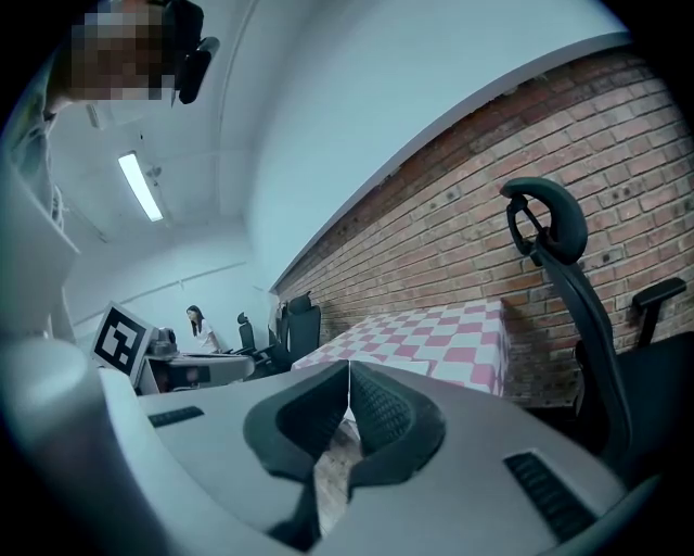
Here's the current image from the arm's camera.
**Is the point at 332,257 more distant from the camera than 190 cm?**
no

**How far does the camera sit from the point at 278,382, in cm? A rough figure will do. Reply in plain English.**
The estimated depth of the point at 278,382 from the camera is 7 cm.

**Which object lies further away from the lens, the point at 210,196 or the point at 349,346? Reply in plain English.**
When the point at 210,196 and the point at 349,346 are compared by camera distance, the farther is the point at 210,196.

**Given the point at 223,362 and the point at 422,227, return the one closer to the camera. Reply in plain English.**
Out of the point at 223,362 and the point at 422,227, closest to the camera is the point at 223,362.

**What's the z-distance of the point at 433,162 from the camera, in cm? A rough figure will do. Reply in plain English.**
The depth of the point at 433,162 is 56 cm.

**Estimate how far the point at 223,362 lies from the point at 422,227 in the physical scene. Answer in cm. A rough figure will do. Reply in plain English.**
Going straight from the point at 422,227 to the point at 223,362 covers 79 cm.

